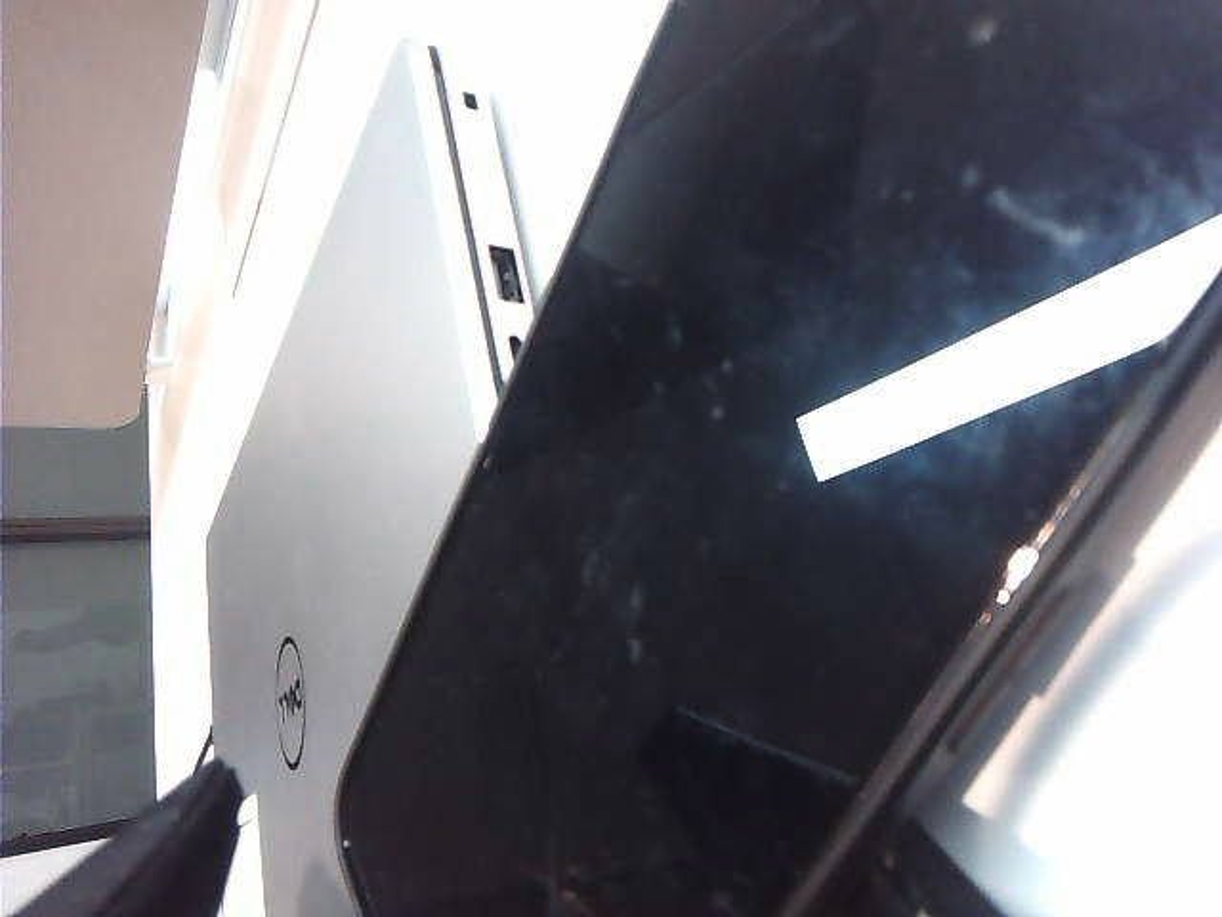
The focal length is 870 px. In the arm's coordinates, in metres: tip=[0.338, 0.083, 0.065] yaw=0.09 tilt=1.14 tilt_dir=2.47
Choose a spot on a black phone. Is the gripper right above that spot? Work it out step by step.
Black phone: at (764, 478)
Spot straight below the gripper: (631, 781)
Error right in the picture ≈ 0.020 m
Error up in the picture ≈ 0.034 m
Picture right, in the arm's axes = (cos(yaw), sin(yaw)) = (cos(0.09), sin(0.09)) = (0.996, 0.090)
Picture up, in the arm's axes = (-sin(yaw), cos(yaw)) = (-0.090, 0.996)
Move = error right · picture right + error up · picture up = 0.020 · (0.996, 0.090) + 0.034 · (-0.090, 0.996) = (0.017, 0.036) m
Target = tip + move = (0.338, 0.083) + (0.017, 0.036) = (0.355, 0.119) m
Length of the move = √(0.017² + 0.036²) = 0.040 m
Lined up (within 0.02 m)? 0.040 ≥ 0.02, so no
